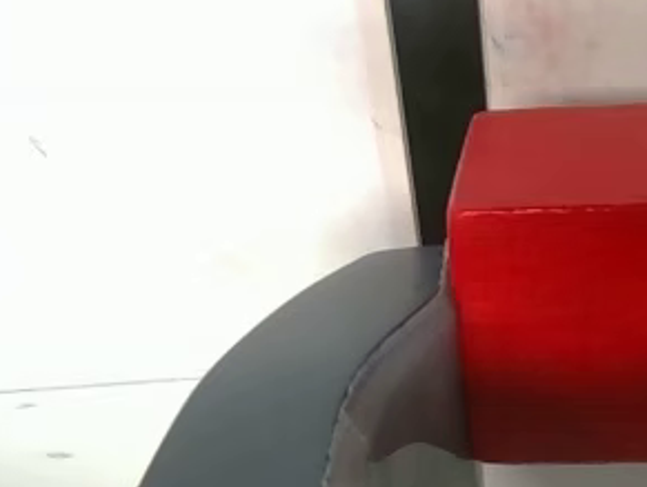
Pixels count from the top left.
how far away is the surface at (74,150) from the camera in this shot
Approximately 19.7 centimetres

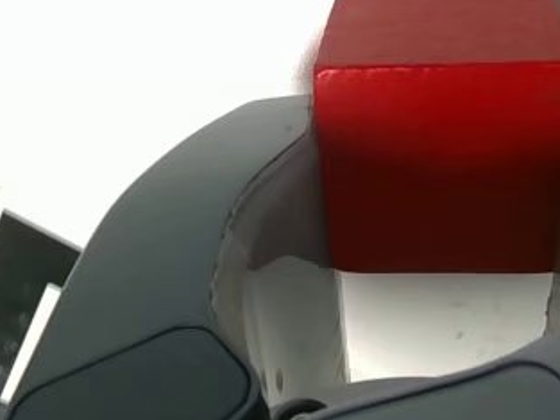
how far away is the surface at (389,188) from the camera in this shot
Approximately 11.0 centimetres

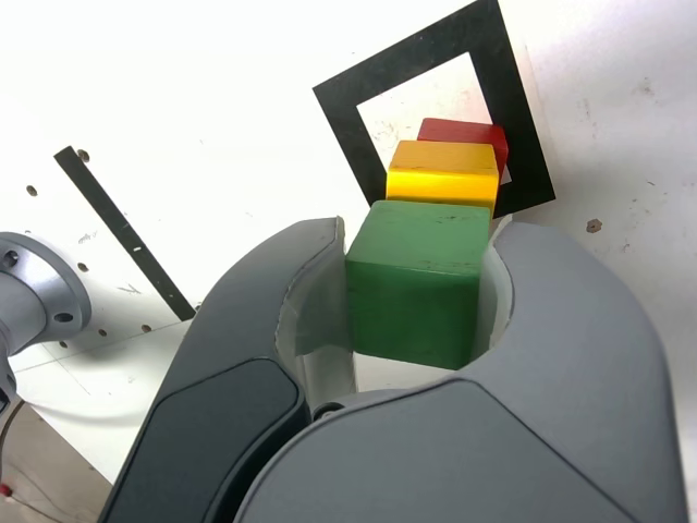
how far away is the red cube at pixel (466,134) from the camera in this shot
Approximately 20.3 centimetres

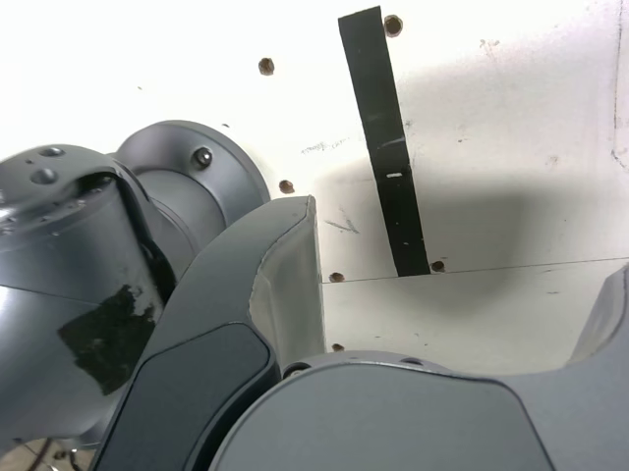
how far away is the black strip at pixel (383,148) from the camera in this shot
Approximately 20.3 centimetres

